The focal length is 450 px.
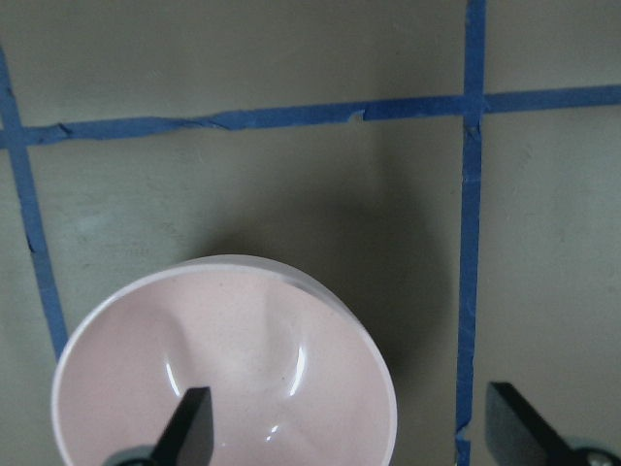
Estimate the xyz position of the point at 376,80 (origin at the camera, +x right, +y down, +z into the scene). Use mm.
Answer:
(30, -74, 221)

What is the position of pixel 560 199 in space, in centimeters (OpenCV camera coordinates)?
(12.9, -1.6, 23.7)

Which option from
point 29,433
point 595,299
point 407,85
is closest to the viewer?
point 407,85

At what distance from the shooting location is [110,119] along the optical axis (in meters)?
0.23

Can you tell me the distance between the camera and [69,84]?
0.725 feet

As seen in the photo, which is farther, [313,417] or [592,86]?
[313,417]

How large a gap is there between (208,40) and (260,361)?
0.571 feet

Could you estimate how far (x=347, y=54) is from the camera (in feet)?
0.71

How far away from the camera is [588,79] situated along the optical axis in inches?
8.71

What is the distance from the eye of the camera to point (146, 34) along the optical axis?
8.47 inches

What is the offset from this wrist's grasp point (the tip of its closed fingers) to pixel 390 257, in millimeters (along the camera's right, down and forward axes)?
(30, -45, 86)

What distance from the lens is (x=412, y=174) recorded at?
23.3 cm

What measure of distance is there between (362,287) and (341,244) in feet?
0.09

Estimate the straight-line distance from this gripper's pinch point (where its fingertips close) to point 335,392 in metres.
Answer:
0.09

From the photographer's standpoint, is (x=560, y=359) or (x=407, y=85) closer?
(x=407, y=85)

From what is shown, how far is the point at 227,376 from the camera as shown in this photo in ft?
0.86

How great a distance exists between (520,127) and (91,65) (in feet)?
0.71

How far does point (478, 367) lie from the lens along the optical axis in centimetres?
26.4

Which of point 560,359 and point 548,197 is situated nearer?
point 548,197

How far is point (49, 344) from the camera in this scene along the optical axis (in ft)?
0.85

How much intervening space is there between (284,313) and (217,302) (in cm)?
3.7

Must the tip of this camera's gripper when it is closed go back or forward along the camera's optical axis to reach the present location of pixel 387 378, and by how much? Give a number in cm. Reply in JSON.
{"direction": "forward", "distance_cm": 2.8}

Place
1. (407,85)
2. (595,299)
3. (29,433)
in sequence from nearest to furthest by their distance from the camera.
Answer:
(407,85) < (595,299) < (29,433)

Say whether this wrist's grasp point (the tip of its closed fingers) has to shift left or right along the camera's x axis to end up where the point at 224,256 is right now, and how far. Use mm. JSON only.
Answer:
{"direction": "left", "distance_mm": 57}

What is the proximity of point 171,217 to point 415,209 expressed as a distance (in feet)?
0.43

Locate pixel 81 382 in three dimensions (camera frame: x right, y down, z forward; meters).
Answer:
(-0.107, 0.070, 0.204)

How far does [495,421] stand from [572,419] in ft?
0.59
